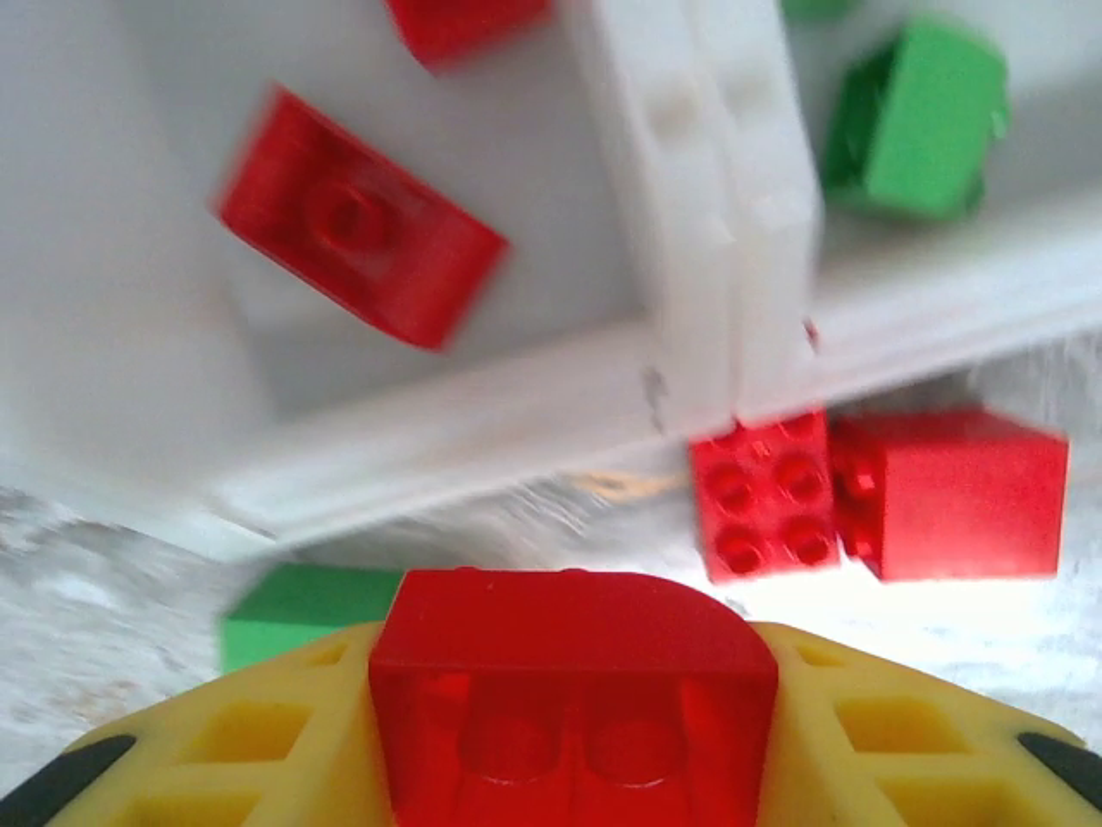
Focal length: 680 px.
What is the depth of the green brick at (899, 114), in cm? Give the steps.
Physical size ≈ 3.3 cm
Opposite edges: (838, 98), (996, 140)
Apparent size = √((996 − 838)² + (140 − 98)²) = 163 px
Depth = focal length × physical size ÷ apparent size = 680 × 3.3 ÷ 163 = 13.8 cm
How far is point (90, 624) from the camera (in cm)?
19.6
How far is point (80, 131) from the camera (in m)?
0.166
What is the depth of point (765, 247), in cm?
8.9
